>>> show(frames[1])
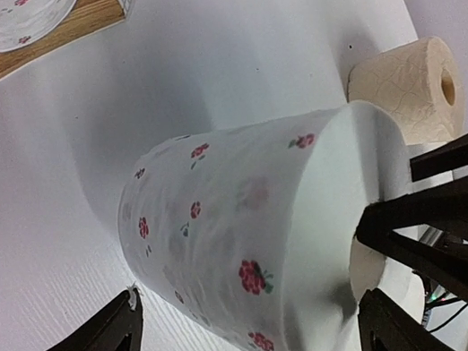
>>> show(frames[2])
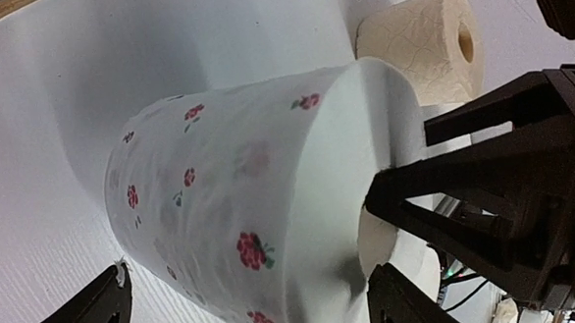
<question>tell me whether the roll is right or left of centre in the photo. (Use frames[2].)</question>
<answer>right</answer>
